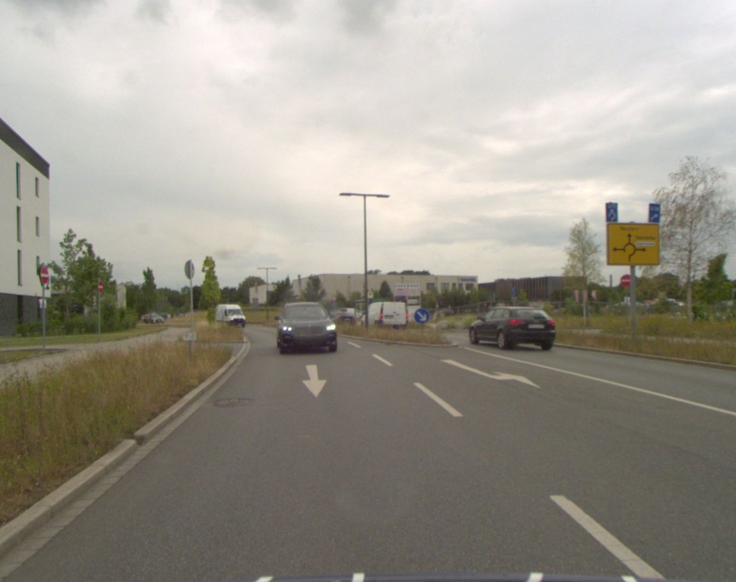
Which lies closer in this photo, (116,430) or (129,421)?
(116,430)

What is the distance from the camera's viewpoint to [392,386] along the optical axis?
10399 millimetres

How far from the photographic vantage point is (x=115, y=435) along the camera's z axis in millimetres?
5750

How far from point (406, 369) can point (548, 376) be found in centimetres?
335

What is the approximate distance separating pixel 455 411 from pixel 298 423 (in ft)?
7.82

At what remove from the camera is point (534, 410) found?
25.7 ft

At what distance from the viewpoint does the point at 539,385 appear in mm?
10212

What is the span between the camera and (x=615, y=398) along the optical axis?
8785 mm

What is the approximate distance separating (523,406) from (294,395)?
159 inches

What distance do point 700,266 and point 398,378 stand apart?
18.8m

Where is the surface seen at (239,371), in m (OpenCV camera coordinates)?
(-3.31, 2.09, 13.39)

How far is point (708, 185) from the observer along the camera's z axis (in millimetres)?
23676

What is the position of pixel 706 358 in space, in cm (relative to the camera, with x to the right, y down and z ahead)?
(827, 166, 1291)

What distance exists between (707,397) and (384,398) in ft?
18.1

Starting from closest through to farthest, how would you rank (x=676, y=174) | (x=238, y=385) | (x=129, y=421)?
(x=129, y=421), (x=238, y=385), (x=676, y=174)

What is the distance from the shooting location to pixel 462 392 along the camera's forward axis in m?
9.52

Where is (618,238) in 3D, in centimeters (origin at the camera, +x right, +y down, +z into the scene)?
(811, -164, 1723)

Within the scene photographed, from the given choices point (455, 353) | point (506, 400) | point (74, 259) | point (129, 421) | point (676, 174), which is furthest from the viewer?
point (74, 259)

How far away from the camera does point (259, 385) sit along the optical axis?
10.9 meters

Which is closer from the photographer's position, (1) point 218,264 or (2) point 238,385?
(2) point 238,385

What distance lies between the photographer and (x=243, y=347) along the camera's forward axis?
20719 mm

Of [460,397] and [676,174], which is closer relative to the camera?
[460,397]

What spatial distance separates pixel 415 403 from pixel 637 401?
3.55 meters
